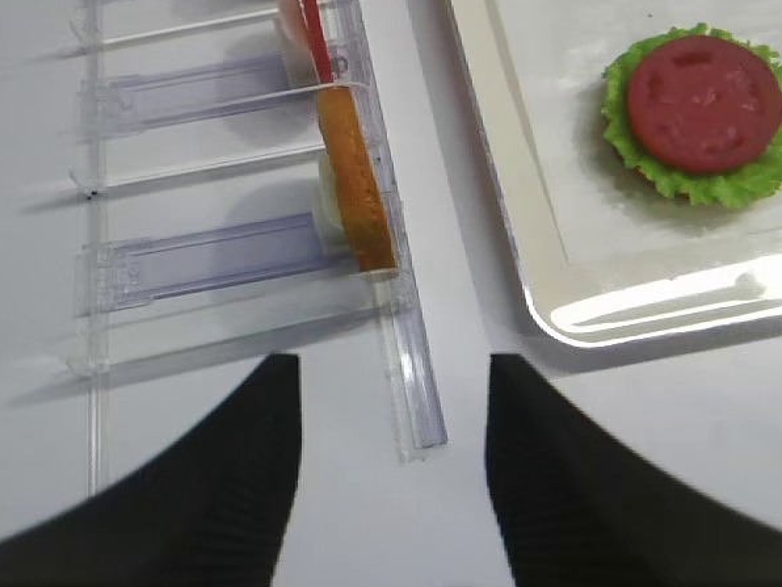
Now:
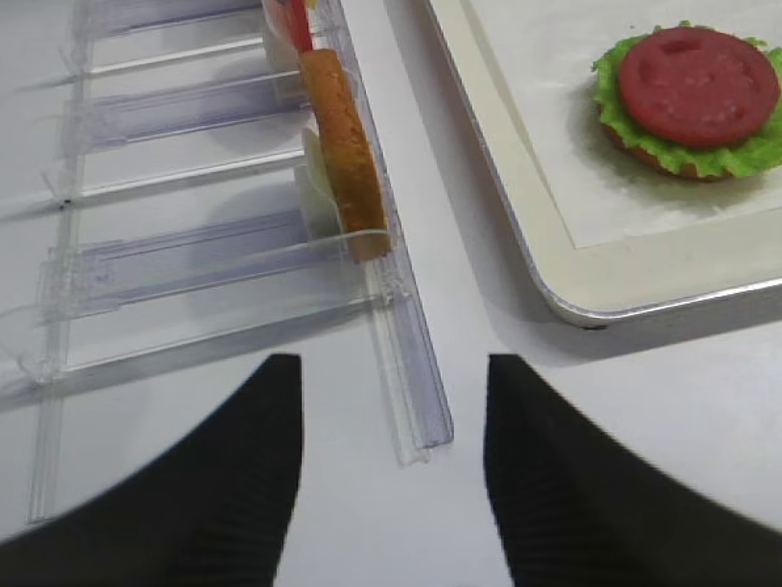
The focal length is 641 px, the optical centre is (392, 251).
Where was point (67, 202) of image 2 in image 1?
[94, 194]
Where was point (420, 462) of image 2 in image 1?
[418, 461]
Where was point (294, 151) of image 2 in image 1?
[307, 147]
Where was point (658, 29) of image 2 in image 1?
[673, 34]
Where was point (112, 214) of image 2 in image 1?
[137, 207]
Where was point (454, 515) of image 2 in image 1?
[445, 508]
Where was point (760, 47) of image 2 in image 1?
[772, 60]
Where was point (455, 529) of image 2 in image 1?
[445, 520]
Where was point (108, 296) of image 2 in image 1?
[139, 292]
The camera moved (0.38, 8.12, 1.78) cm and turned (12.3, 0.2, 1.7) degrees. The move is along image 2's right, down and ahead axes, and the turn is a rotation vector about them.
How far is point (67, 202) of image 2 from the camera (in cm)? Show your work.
In image 1: (94, 194)
Lens distortion: small
With the camera's turn undone = (94, 194) rotated by (-12.3, -0.2, -1.7) degrees = (90, 341)
Parallax in y = 341 - 202 = 139 px
Pixels from centre = 341 - 251 = 90 px
Depth = (focal length * move down - pixels from centre * move ahead) / parallax = (641 * 8.12 - 90 * 1.78) / 139 = (5204.92 - 160.2) / 139 = 5044.72 / 139 = 36.3 cm
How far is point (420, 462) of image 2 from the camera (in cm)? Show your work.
In image 1: (418, 461)
Lens distortion: small
With the camera's turn undone = (418, 461) rotated by (-12.3, -0.2, -1.7) degrees = (427, 627)
Parallax in y = 627 - 462 = 165 px
Pixels from centre = 627 - 251 = 376 px
Depth = (focal length * move down - pixels from centre * move ahead) / parallax = (641 * 8.12 - 376 * 1.78) / 165 = (5204.92 - 669.28) / 165 = 4535.64 / 165 = 27.5 cm
